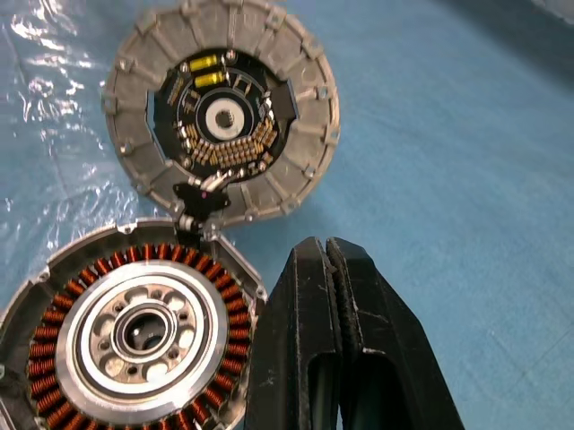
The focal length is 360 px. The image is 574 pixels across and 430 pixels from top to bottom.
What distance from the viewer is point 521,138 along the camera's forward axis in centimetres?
28.7

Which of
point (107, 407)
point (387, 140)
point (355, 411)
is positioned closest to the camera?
point (355, 411)

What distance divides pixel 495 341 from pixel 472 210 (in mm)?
87

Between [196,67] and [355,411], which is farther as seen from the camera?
[196,67]

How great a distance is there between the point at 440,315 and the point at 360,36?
288 mm

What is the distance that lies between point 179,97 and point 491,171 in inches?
8.84

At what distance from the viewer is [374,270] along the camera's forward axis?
78 mm

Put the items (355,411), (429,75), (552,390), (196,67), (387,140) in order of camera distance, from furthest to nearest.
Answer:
(429,75) → (387,140) → (552,390) → (196,67) → (355,411)

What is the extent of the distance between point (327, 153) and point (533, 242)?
0.162 metres

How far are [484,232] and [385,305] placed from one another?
18.5cm

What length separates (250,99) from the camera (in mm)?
147

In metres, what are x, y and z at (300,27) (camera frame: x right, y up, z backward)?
(0.006, 0.074, -0.136)

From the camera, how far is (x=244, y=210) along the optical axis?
6.08 inches

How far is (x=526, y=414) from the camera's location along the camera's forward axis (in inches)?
6.29

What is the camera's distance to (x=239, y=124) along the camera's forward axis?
0.148 meters

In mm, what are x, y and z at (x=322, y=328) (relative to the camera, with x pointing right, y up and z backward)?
(7, -20, -63)

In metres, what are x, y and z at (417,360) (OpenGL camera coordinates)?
(0.023, -0.025, -0.060)

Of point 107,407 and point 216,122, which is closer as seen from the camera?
point 107,407

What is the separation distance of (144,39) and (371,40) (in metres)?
0.280

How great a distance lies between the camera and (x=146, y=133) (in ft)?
0.473

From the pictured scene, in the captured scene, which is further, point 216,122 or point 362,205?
point 362,205

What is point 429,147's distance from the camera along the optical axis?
0.861 ft

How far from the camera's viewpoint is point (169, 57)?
0.448 feet
